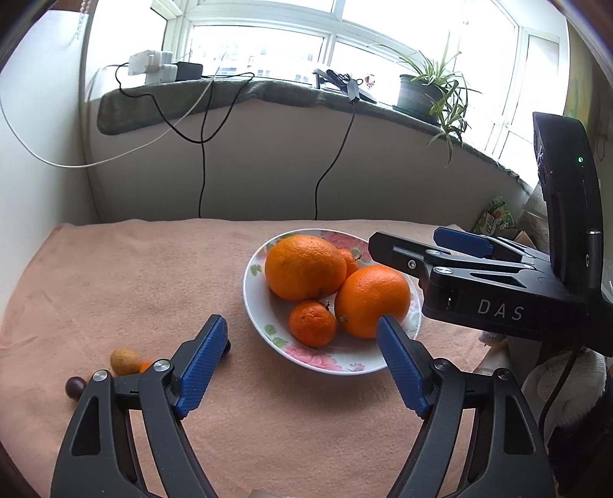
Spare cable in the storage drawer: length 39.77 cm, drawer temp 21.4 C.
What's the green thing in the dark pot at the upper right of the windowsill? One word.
Plant
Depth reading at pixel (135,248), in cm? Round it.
The camera is 24 centimeters from pixel (135,248).
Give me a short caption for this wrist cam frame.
Gripper over a fruit-topped table
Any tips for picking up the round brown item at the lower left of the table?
Close the fingers slowly around its middle with light force so it doesn't roll away.
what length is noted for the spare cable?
The spare cable is noted as 39.77 cm long.
